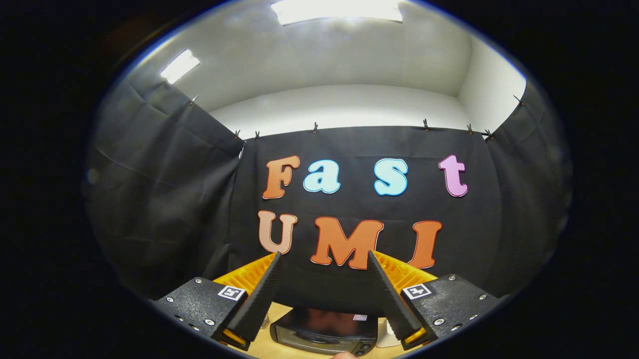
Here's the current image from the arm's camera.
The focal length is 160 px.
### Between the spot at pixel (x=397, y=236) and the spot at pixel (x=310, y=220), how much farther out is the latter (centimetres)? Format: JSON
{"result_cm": 15.8}

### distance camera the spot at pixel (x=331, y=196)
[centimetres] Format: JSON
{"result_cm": 85.8}

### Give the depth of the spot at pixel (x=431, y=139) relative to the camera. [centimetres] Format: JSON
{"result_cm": 80.2}

